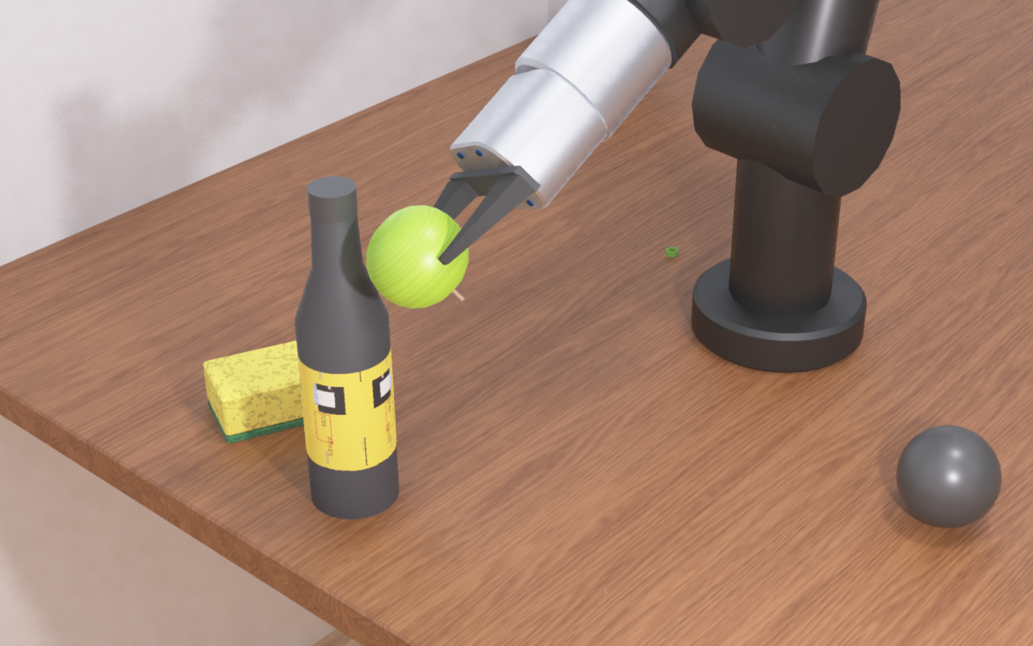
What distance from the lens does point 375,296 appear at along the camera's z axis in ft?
3.28

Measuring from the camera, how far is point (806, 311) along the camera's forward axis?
3.971ft

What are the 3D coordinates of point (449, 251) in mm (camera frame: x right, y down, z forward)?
(-39, -41, 917)

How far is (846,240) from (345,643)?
83.4 cm

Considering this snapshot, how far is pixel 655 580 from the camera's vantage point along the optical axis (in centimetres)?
100.2

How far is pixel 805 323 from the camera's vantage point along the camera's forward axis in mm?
1200

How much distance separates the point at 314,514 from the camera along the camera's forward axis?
106.3 centimetres

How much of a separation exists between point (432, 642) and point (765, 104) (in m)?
0.45

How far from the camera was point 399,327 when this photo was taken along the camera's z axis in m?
1.27

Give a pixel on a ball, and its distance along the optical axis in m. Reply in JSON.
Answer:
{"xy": [948, 476], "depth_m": 1.004}

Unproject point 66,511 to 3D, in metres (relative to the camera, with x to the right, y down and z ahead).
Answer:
(-0.429, 0.180, 1.515)

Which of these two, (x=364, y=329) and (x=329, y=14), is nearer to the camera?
(x=364, y=329)

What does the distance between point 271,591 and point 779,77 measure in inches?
37.23

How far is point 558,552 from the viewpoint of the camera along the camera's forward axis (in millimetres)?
1026

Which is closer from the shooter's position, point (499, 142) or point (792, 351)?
point (499, 142)

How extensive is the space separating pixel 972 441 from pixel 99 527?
892 millimetres

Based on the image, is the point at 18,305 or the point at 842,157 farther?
the point at 18,305

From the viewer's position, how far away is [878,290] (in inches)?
51.66
